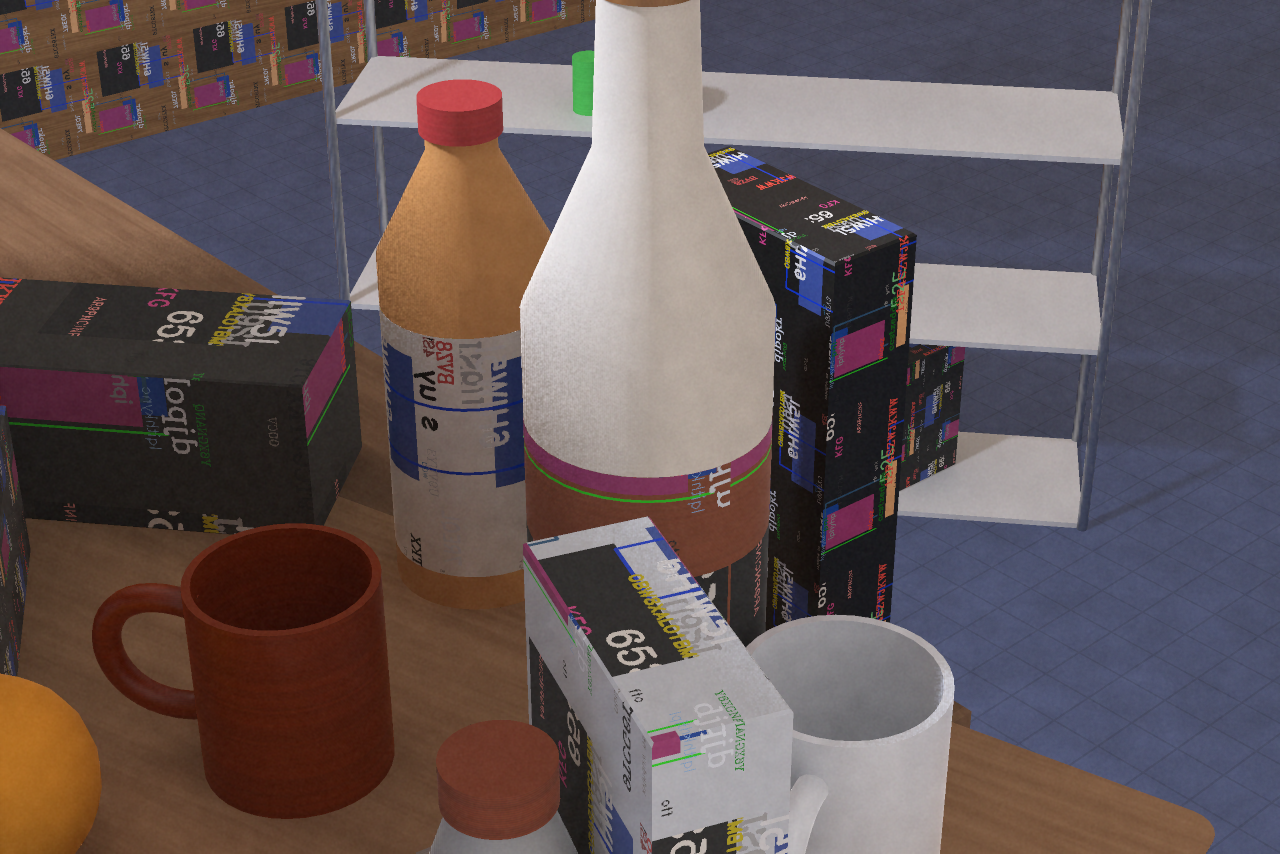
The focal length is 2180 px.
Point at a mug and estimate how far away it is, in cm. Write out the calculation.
Pixel: (275, 688)
Edge pixels: (231, 535), (252, 814)
Size in the image = √((252 - 231)² + (814 - 535)²) = 280 px
Actual size ≈ 9.4 cm
Depth = focal length × actual size / size in the image = 2180 × 9.4 / 280 = 73.2 cm
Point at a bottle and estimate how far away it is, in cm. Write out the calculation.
Pixel: (458, 353)
Edge pixels: (437, 603), (475, 80)
Size in the image = √((475 - 437)² + (603 - 80)²) = 524 px
Actual size ≈ 20.2 cm
Depth = focal length × actual size / size in the image = 2180 × 20.2 / 524 = 84.0 cm
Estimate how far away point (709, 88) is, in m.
2.316
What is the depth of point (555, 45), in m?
3.645
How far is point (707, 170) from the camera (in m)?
0.618
